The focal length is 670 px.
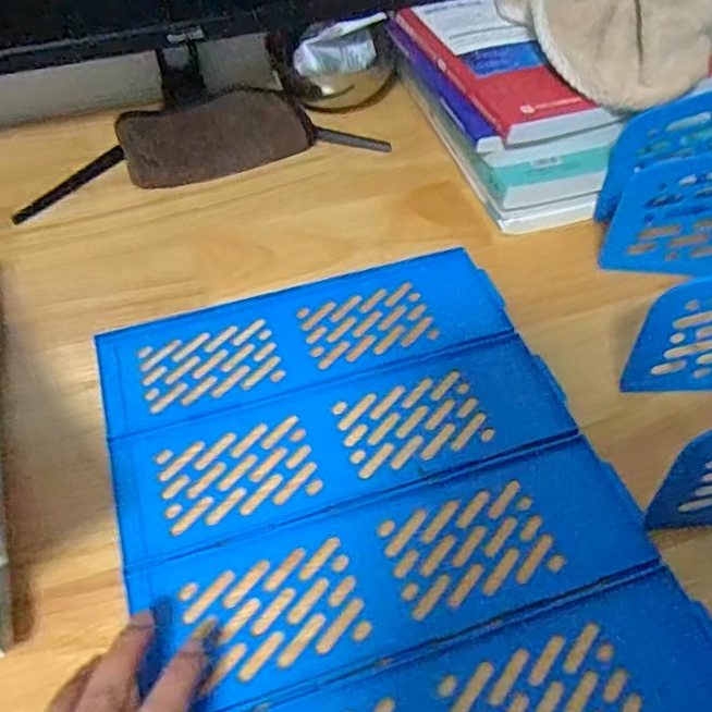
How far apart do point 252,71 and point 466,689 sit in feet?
1.664

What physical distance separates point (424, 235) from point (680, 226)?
0.168 metres

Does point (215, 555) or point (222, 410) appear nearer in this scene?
point (215, 555)

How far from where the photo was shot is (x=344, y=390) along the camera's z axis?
0.401 metres

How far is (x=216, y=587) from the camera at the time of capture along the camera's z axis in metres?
0.329

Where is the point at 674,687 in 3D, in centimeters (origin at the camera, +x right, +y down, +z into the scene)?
(14.1, 14.7, 29.7)

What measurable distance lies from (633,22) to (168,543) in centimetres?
42.8

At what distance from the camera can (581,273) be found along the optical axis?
0.461 m

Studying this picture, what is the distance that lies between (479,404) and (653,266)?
166 millimetres

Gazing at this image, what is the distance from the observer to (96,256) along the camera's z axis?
1.533 ft

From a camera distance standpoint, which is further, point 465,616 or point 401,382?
point 401,382

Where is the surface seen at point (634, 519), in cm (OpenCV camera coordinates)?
(14.2, 8.4, 34.3)

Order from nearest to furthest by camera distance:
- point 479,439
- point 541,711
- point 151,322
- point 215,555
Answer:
point 541,711
point 215,555
point 479,439
point 151,322

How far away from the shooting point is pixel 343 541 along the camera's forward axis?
342 mm

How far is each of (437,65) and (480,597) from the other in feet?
1.184

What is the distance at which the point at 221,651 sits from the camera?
30.9 centimetres

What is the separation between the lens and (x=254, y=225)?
48.7cm

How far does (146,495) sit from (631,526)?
0.252 metres

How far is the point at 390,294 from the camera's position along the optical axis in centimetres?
44.6

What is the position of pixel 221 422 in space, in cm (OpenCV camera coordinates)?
(-7.7, 3.9, 38.6)

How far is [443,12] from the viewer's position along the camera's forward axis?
0.515 metres

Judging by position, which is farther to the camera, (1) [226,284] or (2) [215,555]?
(1) [226,284]

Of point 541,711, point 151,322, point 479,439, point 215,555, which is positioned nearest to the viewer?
point 541,711
